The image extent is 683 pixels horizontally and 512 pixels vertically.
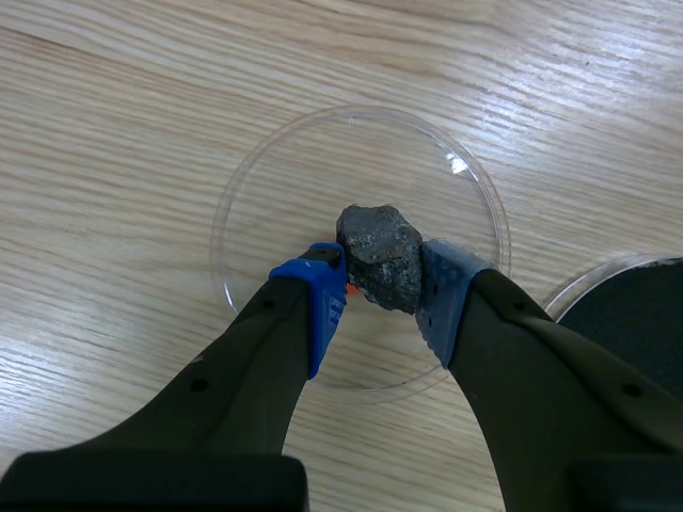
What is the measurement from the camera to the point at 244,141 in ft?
0.47

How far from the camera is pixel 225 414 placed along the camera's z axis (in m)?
0.07

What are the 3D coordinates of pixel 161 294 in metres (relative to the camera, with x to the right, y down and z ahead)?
(-0.065, 0.011, 0.147)

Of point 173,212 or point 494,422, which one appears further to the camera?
point 173,212

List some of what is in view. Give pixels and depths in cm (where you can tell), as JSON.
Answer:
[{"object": "clear round petri dish", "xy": [257, 192]}, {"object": "dark grey rough mineral chunk", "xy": [383, 257], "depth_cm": 13.7}]

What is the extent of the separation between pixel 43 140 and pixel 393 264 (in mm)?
128

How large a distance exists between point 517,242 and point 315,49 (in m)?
0.09

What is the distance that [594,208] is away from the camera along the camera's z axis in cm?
14.1

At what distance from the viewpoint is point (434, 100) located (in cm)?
13.9

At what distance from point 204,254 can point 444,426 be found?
0.342 feet

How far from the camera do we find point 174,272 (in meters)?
0.15

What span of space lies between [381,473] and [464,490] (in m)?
0.03

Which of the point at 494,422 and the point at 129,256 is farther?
the point at 129,256

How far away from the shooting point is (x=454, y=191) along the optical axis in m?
0.14

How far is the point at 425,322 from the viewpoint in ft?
0.46

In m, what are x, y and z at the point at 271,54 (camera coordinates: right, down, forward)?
(-0.025, -0.070, 0.140)

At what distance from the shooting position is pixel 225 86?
0.461ft
